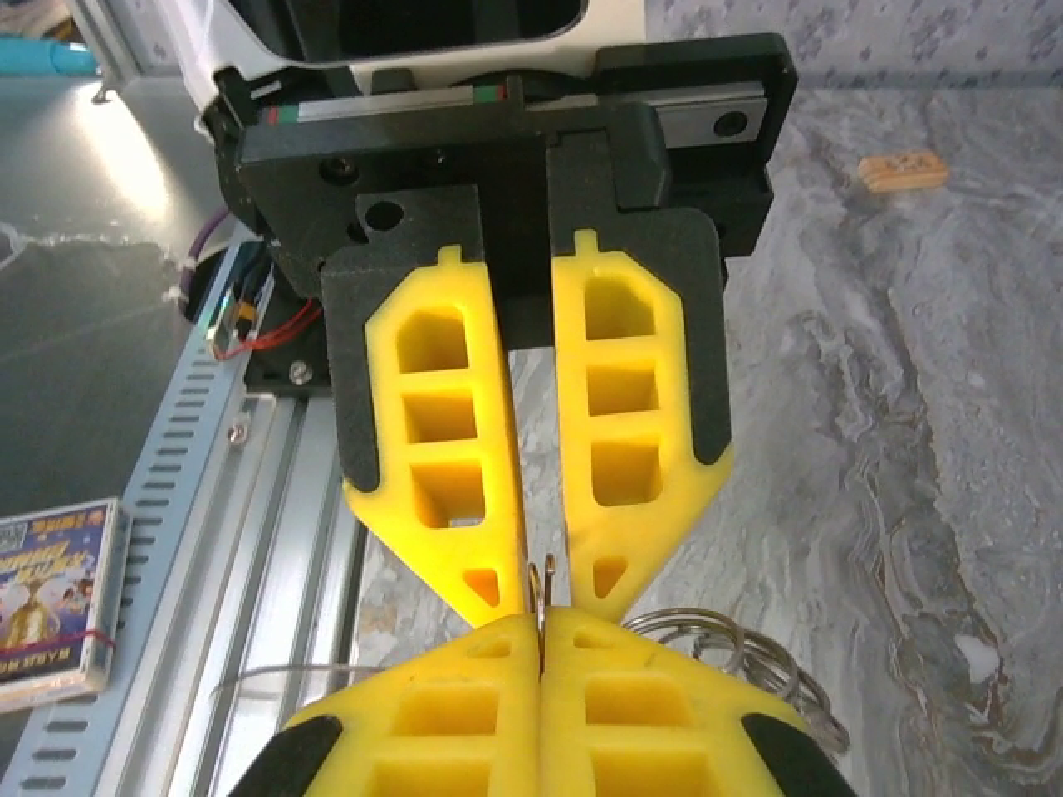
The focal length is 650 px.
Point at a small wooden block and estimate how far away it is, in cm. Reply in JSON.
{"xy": [909, 170], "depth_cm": 50.9}
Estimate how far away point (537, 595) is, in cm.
9.5
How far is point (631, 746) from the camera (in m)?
0.059
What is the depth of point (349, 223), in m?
0.119
